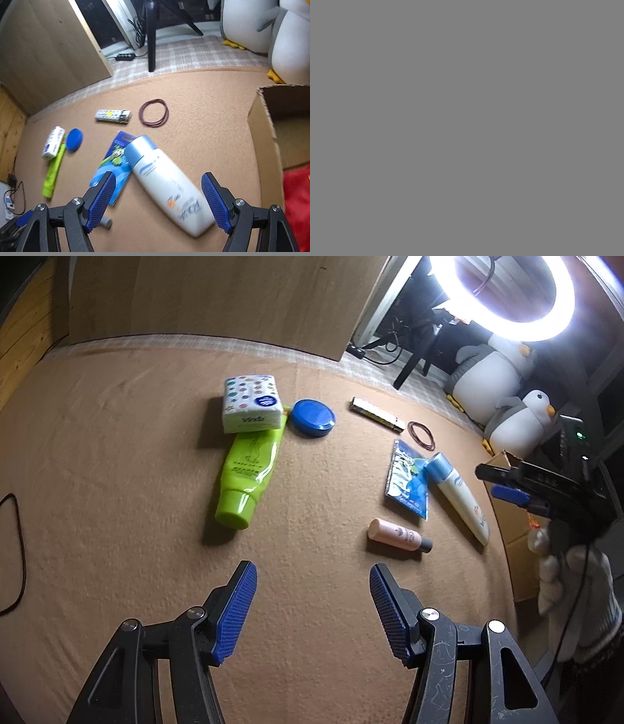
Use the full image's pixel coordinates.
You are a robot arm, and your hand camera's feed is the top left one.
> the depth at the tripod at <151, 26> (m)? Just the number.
0.231
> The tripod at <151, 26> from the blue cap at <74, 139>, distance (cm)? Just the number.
28.4
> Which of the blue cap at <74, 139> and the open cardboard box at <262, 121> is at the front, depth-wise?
open cardboard box
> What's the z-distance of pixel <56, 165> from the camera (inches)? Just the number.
9.7
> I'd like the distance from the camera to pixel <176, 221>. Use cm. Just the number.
12.7
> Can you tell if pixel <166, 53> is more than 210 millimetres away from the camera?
Yes.
